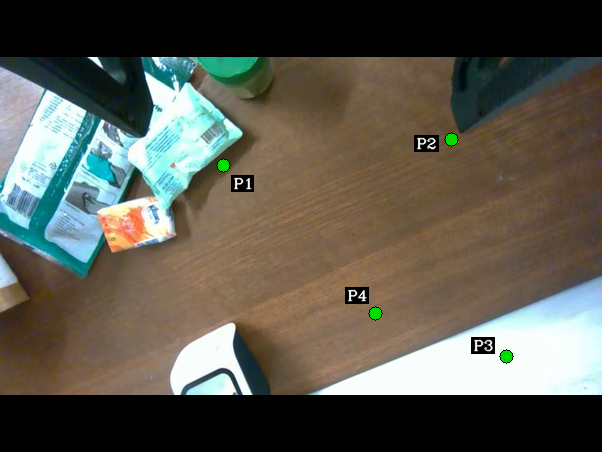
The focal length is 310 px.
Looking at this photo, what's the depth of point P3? Around 0.348 meters.
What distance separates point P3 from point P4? Around 0.152 meters.
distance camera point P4 Around 0.404 meters.
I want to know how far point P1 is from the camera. Around 0.373 meters.
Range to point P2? Around 0.362 meters.
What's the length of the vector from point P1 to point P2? Around 0.275 meters.
